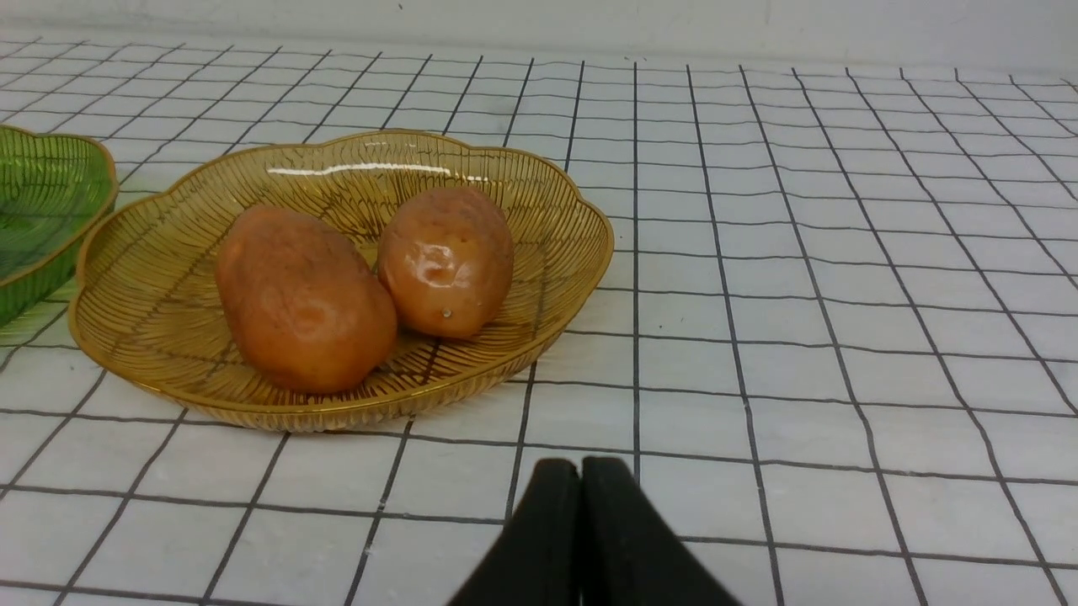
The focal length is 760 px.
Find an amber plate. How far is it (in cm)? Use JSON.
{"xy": [557, 184], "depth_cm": 43.3}
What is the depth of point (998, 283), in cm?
42.4
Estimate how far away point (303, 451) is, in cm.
31.3
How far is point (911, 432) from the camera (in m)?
0.33
